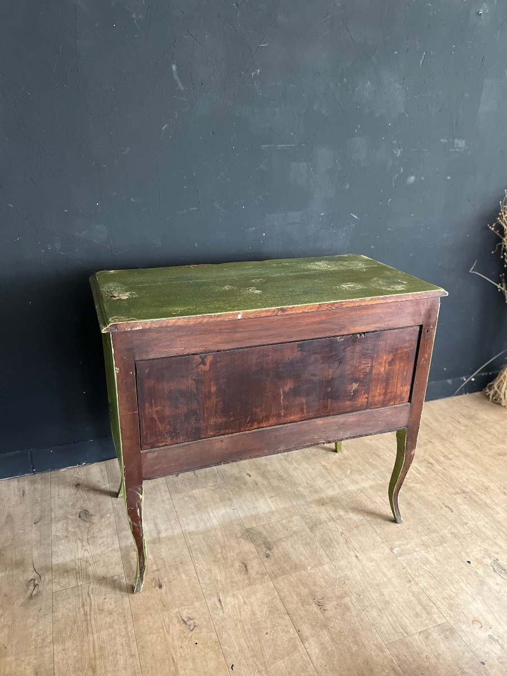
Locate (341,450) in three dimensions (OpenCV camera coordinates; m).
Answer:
(0.39, 0.49, 2.23)

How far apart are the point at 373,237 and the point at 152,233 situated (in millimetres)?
965

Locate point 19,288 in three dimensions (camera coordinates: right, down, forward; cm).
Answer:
(-82, -17, 179)

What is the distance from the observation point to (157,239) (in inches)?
74.1

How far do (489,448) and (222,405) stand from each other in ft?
4.77

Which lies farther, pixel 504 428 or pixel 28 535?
pixel 504 428

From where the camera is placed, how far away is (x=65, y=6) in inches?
60.5

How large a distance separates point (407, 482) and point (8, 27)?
209 centimetres

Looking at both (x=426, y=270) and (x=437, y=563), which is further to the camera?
(x=426, y=270)

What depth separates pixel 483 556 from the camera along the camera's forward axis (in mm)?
1707

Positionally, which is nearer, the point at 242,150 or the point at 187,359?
the point at 187,359

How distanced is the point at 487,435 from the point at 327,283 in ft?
4.35

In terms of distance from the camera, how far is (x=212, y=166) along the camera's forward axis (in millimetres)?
1862

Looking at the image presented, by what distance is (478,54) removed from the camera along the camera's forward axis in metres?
2.09

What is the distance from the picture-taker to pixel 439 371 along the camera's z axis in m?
2.64

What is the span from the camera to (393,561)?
1.68 m

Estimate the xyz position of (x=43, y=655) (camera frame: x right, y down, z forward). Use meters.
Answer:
(-0.56, 0.85, 1.36)

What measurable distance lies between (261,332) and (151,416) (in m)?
0.38

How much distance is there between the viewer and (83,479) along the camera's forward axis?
79.8 inches

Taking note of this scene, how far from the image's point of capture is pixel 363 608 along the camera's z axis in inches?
59.7

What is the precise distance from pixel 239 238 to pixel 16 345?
92 cm

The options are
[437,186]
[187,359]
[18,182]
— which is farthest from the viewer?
[437,186]

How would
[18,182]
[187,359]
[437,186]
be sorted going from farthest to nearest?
1. [437,186]
2. [18,182]
3. [187,359]
